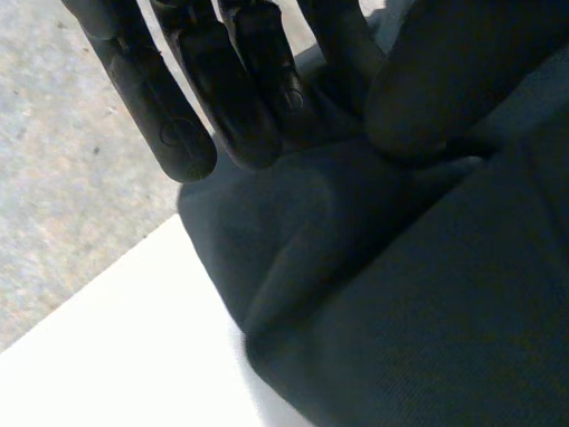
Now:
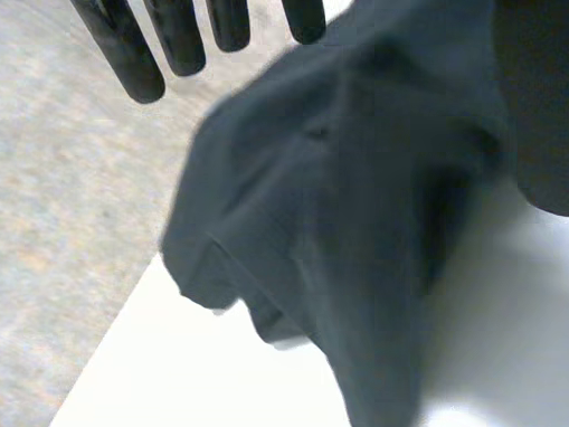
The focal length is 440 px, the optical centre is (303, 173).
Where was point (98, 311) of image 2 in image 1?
[31, 289]
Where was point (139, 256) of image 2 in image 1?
[121, 228]
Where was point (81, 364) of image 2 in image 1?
out of view
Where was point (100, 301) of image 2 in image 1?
[39, 275]
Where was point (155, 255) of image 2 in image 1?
[146, 234]
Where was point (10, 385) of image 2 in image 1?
out of view
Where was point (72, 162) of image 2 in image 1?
[75, 55]
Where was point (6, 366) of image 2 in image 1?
out of view
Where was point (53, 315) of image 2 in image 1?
out of view
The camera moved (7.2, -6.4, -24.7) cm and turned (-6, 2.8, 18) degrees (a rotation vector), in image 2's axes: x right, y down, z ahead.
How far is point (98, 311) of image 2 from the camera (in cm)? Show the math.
Match in image 1: (31, 289)
Lens distortion: small
Without the rotation = (31, 289) rotated by (6, -2.8, -18) degrees = (53, 325)
Disparity in x = 53 - 98 = -45 px
Pixels from centre = 53 - 303 = -250 px
Depth = (focal length · move right - pixels from centre · move ahead) / disparity = (440 · 7.2 - (-250) · (-24.7)) / (-45) = (3168 - 6175) / (-45) = -3007 / (-45) = 66.8 cm
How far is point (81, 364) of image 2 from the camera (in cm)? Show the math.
Match in image 1: out of view, so can't triangulate
Depth by eye ≈ 65.8 cm
